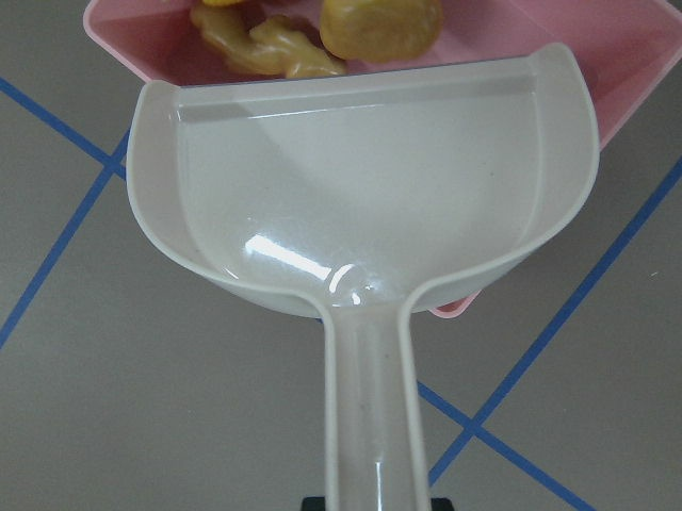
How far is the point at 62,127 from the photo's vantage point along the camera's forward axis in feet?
1.43

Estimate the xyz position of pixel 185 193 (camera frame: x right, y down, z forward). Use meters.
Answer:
(-0.076, -0.032, 0.241)

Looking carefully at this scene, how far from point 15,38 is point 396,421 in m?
0.47

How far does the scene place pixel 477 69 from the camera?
254 millimetres

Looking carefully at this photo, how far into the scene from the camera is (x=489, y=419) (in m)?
0.44

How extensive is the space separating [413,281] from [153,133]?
0.475ft

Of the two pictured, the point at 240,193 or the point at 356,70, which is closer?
the point at 240,193

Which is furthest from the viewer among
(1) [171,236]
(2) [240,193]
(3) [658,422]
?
(3) [658,422]

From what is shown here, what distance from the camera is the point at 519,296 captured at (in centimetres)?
42.4

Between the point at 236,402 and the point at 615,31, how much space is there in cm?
41.9

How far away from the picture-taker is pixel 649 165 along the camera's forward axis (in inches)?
16.02

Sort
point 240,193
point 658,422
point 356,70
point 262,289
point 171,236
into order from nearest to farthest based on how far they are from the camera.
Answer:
point 262,289 < point 171,236 < point 240,193 < point 356,70 < point 658,422

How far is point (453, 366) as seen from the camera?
0.43 m

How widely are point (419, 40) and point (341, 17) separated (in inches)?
2.41

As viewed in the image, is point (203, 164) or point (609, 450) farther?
point (609, 450)

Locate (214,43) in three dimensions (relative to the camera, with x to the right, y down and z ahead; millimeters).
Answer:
(-96, -164, 377)

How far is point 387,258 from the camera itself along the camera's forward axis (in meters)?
0.23

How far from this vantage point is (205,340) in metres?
0.45

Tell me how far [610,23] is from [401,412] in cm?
32.3

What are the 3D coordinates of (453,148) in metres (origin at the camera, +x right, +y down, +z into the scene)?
(0.055, -0.055, 0.246)

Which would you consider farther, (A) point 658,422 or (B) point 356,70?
(A) point 658,422

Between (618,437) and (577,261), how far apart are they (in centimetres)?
15.9

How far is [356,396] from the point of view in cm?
16.3
